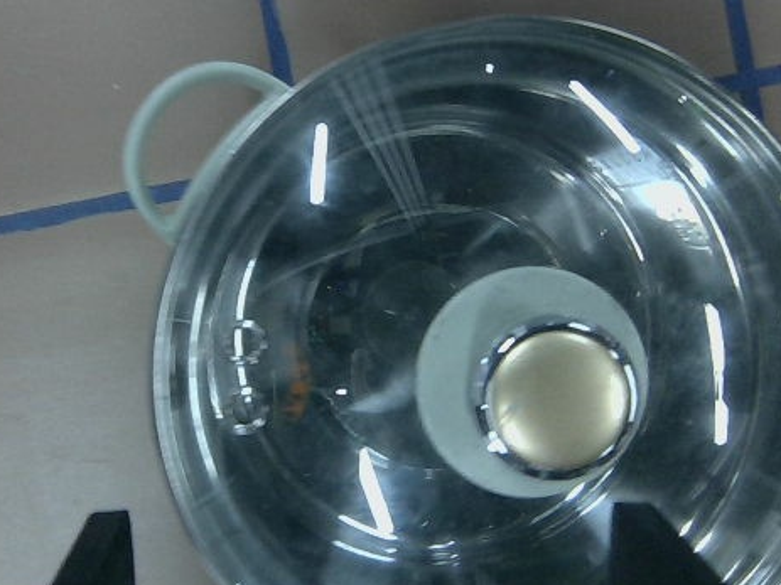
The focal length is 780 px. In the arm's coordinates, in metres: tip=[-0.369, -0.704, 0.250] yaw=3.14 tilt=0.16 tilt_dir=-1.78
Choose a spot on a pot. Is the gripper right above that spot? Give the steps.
Pot: pixel (505, 280)
Spot straight below the gripper: (318, 375)
Error right in the image ≈ 0.052 m
Error up in the image ≈ 0.049 m
Image right, in the arm's axes = (cos(yaw), sin(yaw)) = (cos(3.14), sin(3.14)) = (-1.000, 0.002)
Image up, in the arm's axes = (-sin(yaw), cos(yaw)) = (-0.002, -1.000)
Move = error right × image right + error up × image up = 0.052 × (-1.000, 0.002) + 0.049 × (-0.002, -1.000) = (-0.052, -0.049) m
New position = tip + move = (-0.369, -0.704) + (-0.052, -0.049) = (-0.421, -0.753) m
Distance to move = √((-0.052)² + (-0.049)²) = 0.071 m
Lined up (within 0.02 m)? 0.071 ≥ 0.02, so no
